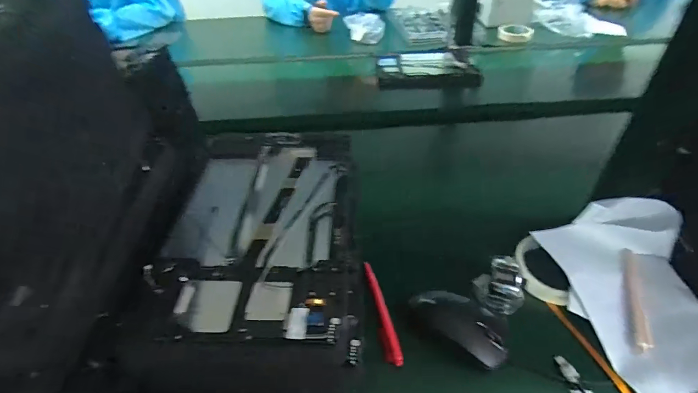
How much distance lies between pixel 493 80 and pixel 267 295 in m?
1.323

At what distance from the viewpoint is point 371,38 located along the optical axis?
3.496ft

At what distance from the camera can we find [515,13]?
3.649 ft

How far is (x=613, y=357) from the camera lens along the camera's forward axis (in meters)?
0.391

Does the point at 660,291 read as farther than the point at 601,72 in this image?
No

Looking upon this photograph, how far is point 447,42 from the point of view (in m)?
1.024

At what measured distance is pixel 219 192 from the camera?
35.9 centimetres

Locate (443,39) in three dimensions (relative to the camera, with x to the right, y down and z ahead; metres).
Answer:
(0.257, -0.429, 1.032)

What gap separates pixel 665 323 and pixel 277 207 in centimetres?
42.8

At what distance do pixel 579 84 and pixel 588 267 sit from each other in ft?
4.685

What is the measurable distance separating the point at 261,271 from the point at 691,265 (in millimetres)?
493

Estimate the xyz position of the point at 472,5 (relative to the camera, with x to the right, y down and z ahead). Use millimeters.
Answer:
(317, -493, 972)

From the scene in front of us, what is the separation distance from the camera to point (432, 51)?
1.014 meters

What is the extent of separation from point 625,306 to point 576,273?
0.066 m

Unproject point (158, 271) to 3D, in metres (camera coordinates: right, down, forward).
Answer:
(-0.143, 0.056, 0.291)

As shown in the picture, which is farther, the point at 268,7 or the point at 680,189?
the point at 268,7

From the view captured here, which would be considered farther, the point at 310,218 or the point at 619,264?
the point at 619,264

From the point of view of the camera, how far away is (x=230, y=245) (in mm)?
307

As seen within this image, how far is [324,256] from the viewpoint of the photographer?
301 millimetres

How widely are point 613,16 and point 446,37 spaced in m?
0.792

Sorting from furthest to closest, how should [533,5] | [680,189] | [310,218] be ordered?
[533,5] > [680,189] > [310,218]

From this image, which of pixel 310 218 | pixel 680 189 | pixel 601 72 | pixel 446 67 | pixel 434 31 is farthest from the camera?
pixel 601 72

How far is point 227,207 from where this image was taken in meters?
0.343
